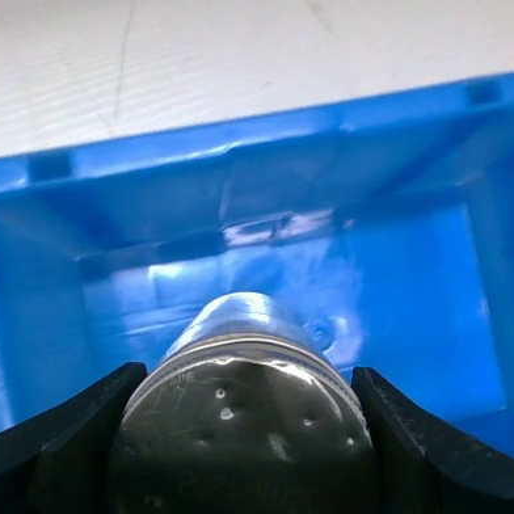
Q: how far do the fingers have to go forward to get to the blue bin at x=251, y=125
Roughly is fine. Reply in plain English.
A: The gripper's remaining advance to be level with the blue bin at x=251, y=125 is 6 cm.
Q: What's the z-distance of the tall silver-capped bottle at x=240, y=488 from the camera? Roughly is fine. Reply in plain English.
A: Relative to the camera, the tall silver-capped bottle at x=240, y=488 sits at a depth of 10 cm.
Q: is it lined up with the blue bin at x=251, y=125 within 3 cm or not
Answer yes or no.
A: no
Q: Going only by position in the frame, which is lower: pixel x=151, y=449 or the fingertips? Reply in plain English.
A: In the frame, pixel x=151, y=449 appears lower than the fingertips.
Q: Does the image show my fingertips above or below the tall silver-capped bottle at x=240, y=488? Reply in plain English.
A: The fingertips appear above the tall silver-capped bottle at x=240, y=488 in the image.
